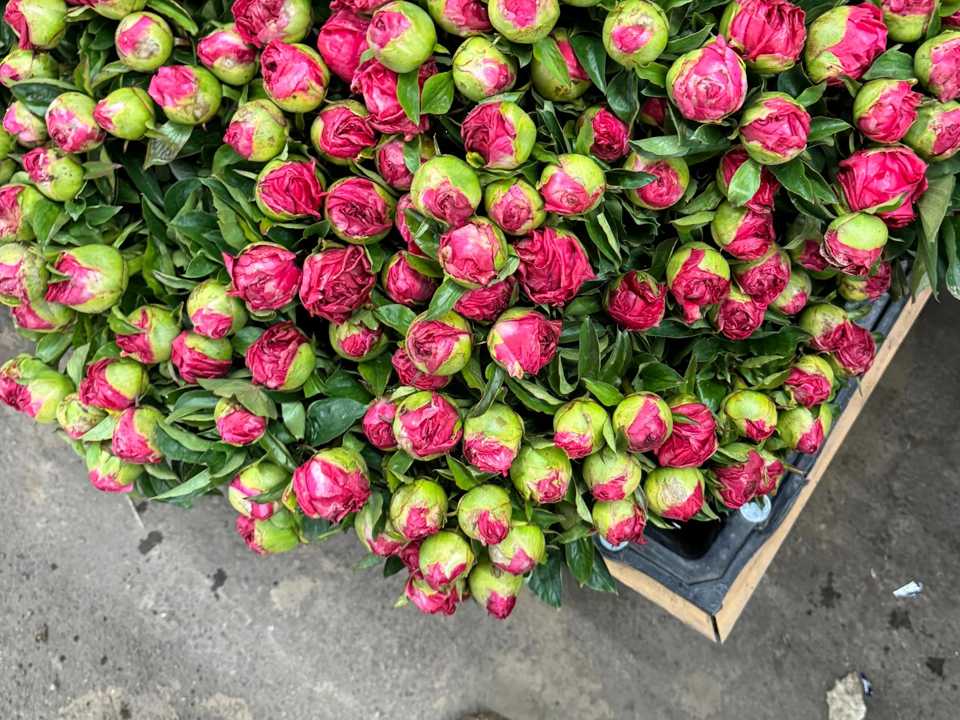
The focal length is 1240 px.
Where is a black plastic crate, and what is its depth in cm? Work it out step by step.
Position in the image: (743, 529)
Opposite edges: (669, 590), (920, 300)
Apparent size = sqrt((920 - 669)^2 + (590 - 300)^2) = 384 px
Physical size: about 32.2 cm
Depth = focal length * physical size / apparent size = 1240 * 32.2 / 384 = 104.0 cm
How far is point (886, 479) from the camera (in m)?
1.413
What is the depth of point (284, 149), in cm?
74.8
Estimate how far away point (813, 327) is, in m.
0.849
